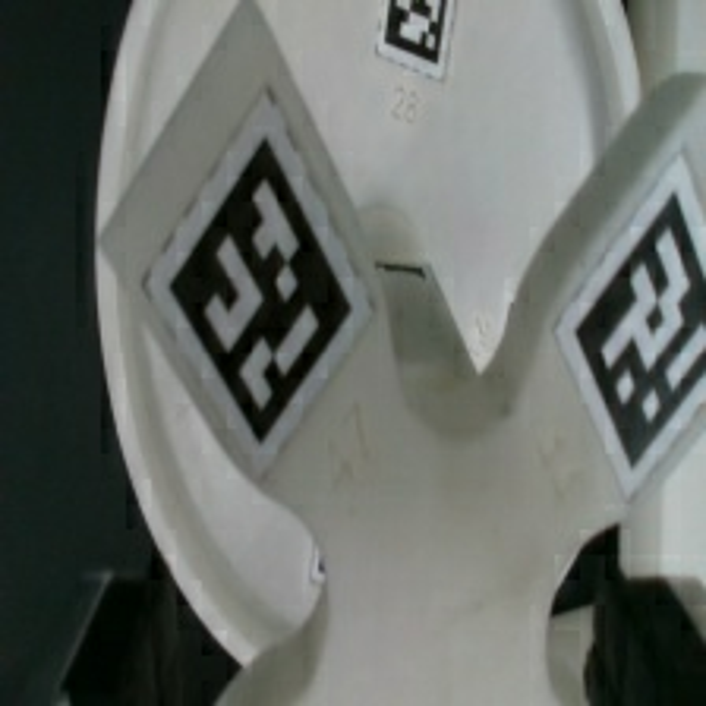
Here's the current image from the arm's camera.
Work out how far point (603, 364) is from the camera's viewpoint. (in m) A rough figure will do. 0.08 metres
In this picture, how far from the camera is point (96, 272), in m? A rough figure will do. 0.18 metres
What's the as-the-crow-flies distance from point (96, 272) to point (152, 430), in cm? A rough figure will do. 4 centimetres
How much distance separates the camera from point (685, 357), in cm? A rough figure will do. 8 centimetres
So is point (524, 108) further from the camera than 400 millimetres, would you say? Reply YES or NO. NO
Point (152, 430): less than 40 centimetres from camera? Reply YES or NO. YES
